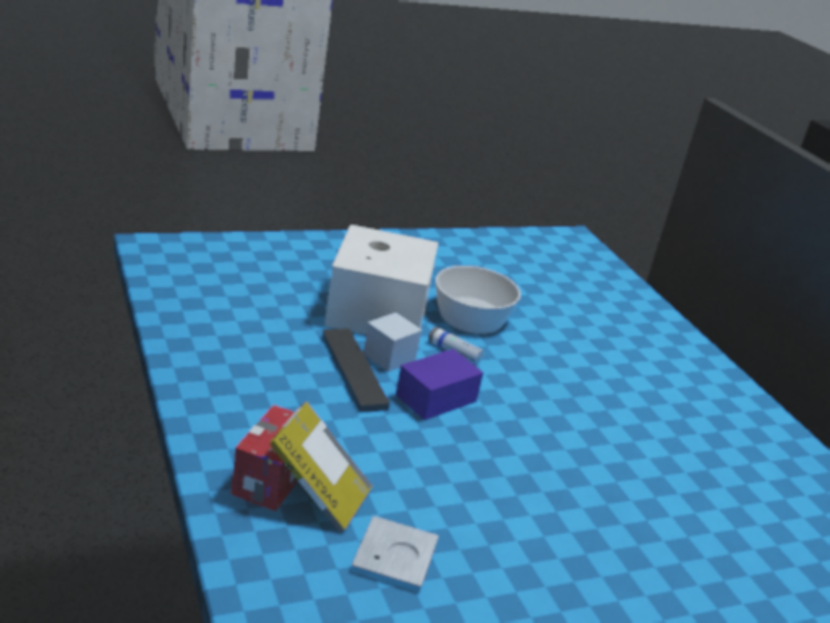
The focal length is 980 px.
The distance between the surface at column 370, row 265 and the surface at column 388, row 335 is 95 mm.
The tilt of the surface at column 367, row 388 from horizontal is 0 degrees.
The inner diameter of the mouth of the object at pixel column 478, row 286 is 99 mm.
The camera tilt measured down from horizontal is 29 degrees.
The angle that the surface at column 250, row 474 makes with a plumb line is 0 degrees.
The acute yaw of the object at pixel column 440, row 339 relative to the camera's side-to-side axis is 35 degrees.
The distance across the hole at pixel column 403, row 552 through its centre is 26 mm.
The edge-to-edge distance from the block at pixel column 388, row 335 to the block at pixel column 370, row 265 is 10 mm.
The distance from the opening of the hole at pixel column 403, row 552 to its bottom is 4 mm.
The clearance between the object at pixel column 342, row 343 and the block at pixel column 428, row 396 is 16 mm.
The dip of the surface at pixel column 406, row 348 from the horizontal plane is 90 degrees.
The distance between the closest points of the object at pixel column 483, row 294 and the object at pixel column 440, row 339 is 33 mm.
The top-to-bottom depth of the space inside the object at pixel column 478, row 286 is 38 mm.
